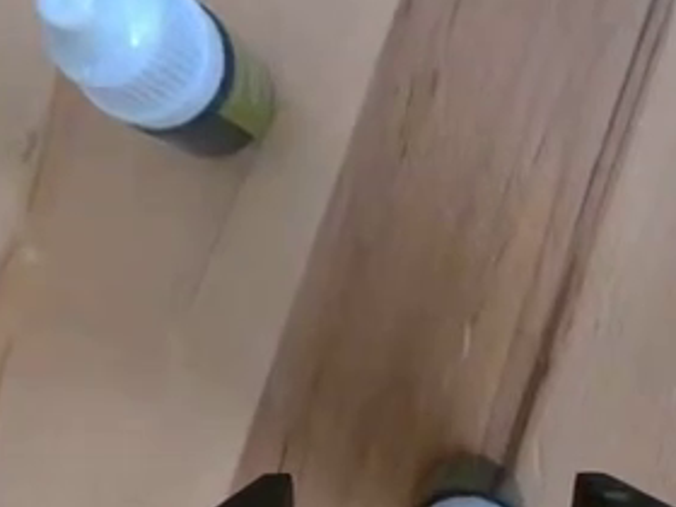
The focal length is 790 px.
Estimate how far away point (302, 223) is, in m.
0.132
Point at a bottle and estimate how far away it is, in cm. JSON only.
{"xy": [143, 49], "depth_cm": 9.1}
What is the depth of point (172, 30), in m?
0.093
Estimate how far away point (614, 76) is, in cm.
12.3
